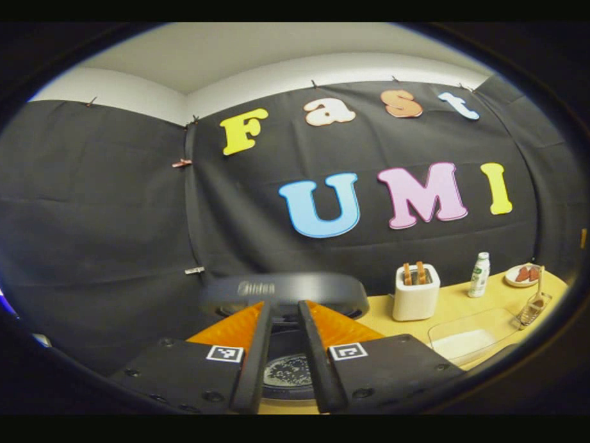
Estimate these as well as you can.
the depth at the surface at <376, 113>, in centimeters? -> 77.1 cm from the camera.
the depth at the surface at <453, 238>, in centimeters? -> 66.5 cm from the camera.
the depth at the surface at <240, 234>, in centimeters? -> 91.4 cm from the camera.
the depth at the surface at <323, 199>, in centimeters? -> 84.7 cm from the camera.
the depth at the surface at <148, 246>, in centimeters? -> 77.9 cm from the camera.
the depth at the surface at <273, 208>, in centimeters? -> 89.5 cm from the camera.
